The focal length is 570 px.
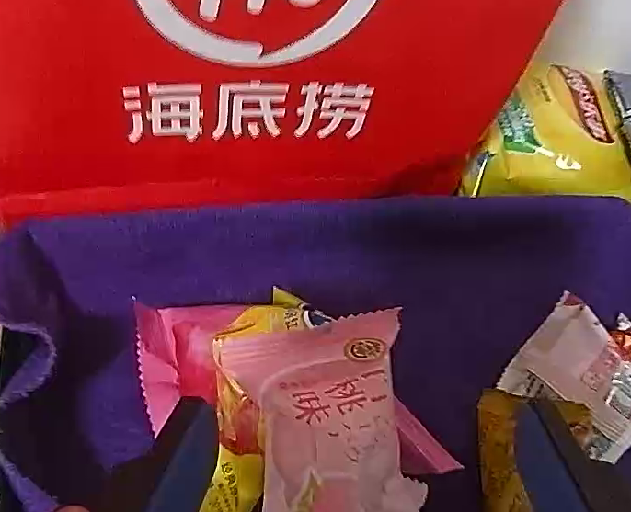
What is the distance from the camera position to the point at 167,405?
203 millimetres

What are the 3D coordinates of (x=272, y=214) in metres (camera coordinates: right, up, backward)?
(-0.019, 0.018, -0.250)

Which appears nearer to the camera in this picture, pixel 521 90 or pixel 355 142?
pixel 355 142

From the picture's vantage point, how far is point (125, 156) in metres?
0.216

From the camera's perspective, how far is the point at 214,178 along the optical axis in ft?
0.775

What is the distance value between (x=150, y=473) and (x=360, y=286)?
0.628 ft

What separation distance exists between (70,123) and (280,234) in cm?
10.6

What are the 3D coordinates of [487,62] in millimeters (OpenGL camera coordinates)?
(67, 77, -208)

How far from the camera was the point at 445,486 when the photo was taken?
0.729ft

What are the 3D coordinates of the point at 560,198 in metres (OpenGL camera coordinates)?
(0.133, 0.032, -0.288)

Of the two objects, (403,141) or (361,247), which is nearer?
(403,141)

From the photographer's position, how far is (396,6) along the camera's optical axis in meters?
0.180

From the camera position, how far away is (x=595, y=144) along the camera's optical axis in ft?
1.032

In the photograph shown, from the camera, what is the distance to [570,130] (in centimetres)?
31.0

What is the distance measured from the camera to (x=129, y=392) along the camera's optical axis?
22.6cm

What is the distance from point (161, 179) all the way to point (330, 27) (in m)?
0.095

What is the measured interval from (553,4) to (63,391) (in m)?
0.245

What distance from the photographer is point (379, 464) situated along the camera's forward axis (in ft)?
0.492

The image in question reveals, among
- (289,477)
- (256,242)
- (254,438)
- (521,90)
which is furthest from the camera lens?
(521,90)

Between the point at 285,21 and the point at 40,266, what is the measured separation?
0.470 ft

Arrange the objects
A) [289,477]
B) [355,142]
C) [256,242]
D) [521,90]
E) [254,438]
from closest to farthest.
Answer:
[289,477] → [254,438] → [355,142] → [256,242] → [521,90]

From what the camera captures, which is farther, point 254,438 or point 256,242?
point 256,242

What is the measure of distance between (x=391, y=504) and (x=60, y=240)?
0.563ft
